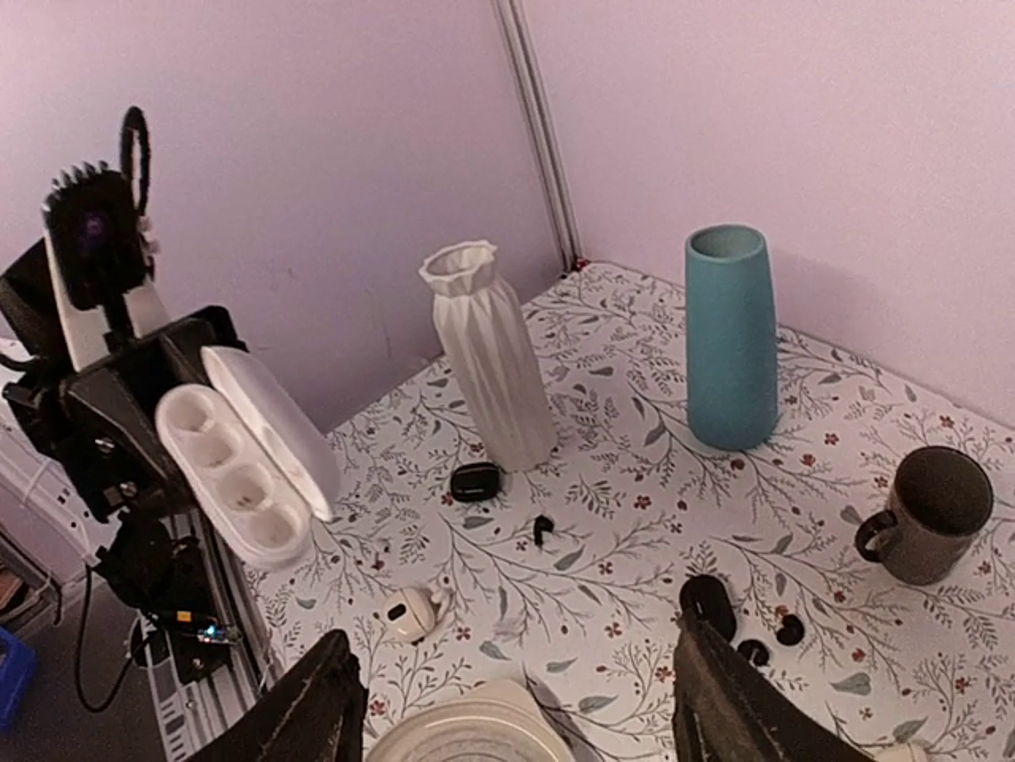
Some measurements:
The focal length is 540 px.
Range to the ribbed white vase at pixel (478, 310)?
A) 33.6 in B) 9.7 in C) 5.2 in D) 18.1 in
D
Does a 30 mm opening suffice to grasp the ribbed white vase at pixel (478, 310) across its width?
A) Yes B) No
B
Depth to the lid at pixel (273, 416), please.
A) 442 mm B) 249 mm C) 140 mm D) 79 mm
C
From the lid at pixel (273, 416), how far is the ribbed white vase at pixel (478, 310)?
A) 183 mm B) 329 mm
B
